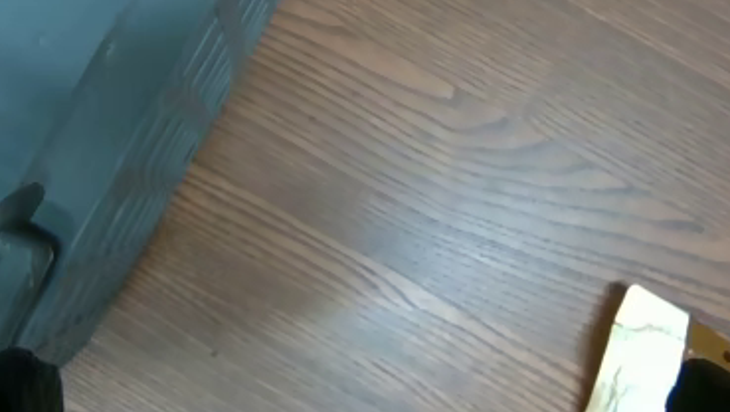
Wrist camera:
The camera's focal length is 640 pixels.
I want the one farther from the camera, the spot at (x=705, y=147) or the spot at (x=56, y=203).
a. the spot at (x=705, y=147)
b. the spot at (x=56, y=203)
a
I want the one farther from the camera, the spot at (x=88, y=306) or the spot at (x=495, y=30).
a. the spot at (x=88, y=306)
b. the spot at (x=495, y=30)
b
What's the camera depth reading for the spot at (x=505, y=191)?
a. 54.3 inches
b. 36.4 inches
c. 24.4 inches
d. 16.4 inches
d
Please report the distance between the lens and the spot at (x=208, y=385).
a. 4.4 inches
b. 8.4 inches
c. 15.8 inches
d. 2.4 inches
c
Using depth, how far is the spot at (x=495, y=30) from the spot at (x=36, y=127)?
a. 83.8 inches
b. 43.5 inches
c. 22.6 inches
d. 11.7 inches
d
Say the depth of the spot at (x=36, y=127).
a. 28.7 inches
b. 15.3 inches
b
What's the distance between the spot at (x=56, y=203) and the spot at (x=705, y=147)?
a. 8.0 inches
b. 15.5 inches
b
